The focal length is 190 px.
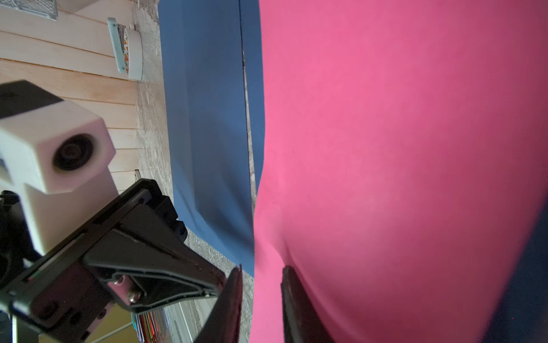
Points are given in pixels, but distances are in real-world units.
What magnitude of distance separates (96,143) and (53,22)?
1.894 feet

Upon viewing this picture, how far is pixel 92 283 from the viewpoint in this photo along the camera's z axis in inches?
4.60

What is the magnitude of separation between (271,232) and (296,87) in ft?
0.26

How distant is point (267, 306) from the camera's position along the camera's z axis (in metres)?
0.13

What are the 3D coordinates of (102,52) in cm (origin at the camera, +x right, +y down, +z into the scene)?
(-41.5, -28.0, 49.0)

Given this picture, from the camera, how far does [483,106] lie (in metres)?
0.04

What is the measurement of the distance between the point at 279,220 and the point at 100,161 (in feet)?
0.33

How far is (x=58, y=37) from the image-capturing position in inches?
17.11

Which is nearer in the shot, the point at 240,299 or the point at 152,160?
the point at 240,299

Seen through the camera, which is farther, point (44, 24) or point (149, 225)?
point (44, 24)

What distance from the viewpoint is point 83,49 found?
0.47m

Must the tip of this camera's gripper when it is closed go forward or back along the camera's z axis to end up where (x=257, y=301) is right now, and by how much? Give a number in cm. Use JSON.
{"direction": "forward", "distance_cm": 4.2}

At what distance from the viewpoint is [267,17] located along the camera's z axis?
0.09 metres

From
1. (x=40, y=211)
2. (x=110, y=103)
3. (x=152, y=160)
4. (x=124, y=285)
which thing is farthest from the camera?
(x=110, y=103)

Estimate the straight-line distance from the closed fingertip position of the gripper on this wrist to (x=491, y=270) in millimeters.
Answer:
79

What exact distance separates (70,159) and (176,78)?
0.17m

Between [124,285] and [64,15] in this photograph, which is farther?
[64,15]

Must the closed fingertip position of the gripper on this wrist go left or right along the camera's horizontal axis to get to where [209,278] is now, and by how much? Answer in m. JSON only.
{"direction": "left", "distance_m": 0.033}

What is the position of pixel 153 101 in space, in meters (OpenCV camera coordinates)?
(-0.200, -0.115, 0.347)

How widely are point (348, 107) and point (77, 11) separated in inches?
26.46

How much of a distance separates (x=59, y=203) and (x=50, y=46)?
1.862 ft

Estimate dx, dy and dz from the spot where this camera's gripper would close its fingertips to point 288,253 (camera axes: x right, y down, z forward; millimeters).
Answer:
(13, -7, 12)

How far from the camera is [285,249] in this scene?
0.11 metres

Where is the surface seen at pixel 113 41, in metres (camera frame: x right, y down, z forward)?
(-0.330, -0.260, 0.419)

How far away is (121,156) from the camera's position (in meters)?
0.61

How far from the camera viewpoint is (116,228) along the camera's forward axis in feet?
0.40

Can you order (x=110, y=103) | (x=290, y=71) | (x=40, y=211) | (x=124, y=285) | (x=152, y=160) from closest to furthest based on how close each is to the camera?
1. (x=290, y=71)
2. (x=40, y=211)
3. (x=124, y=285)
4. (x=152, y=160)
5. (x=110, y=103)
